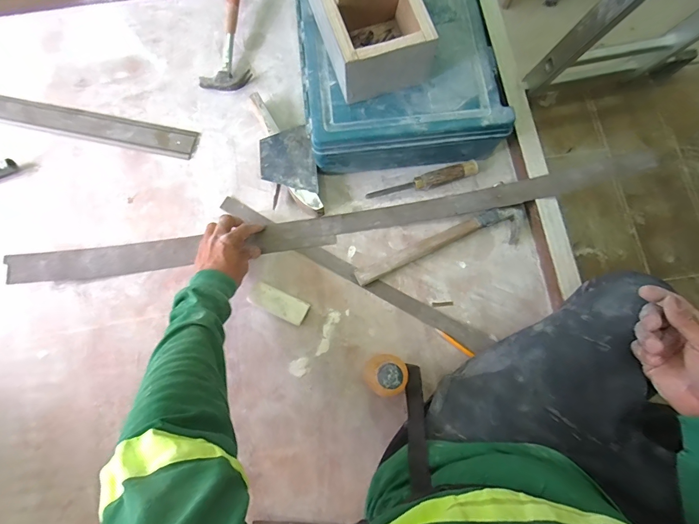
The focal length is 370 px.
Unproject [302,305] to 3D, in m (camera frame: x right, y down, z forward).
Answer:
(-0.080, 0.074, 0.632)

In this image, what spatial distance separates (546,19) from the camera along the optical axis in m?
1.17

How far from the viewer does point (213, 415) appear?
0.39 meters

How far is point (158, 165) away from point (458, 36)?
0.59m

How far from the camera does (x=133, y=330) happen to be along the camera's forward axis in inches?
25.41

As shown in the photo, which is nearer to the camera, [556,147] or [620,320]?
[620,320]

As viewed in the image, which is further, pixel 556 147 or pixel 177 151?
pixel 556 147

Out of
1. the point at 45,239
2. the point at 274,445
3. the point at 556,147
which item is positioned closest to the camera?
the point at 274,445

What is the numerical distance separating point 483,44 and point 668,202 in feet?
2.68

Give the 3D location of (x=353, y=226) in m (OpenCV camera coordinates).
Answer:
(0.007, -0.064, 0.671)

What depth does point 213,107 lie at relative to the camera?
74.2 cm

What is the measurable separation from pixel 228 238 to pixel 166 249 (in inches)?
6.65

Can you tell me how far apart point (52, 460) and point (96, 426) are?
2.92 inches

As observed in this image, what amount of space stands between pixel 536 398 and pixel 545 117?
95.4 cm

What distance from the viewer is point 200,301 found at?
498mm

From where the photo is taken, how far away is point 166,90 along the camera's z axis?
2.498 feet

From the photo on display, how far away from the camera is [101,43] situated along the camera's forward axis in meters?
0.79

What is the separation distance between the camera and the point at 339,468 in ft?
1.89

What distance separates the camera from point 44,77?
0.78m

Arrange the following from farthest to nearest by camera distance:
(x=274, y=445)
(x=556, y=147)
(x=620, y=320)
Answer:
(x=556, y=147)
(x=274, y=445)
(x=620, y=320)

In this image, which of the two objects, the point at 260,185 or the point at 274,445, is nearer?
the point at 274,445

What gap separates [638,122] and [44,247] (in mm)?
1528

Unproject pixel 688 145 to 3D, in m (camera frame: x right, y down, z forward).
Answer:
(1.021, -0.351, 1.112)
